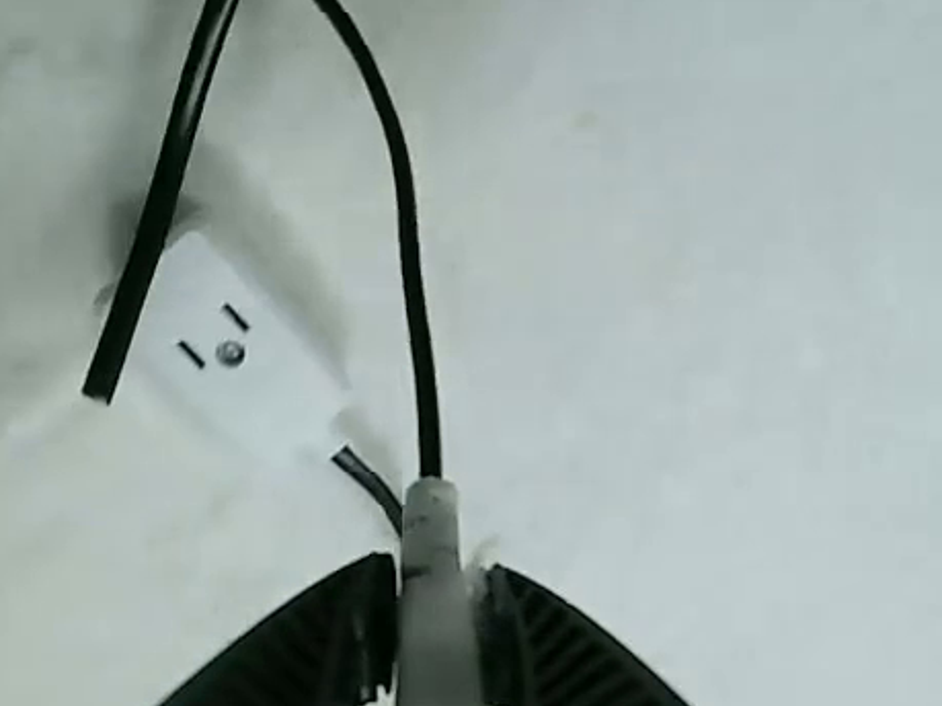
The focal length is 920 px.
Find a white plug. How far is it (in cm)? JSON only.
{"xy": [218, 347], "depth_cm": 18.9}
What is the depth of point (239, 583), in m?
0.225
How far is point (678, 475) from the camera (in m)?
0.231
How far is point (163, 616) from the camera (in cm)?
22.5
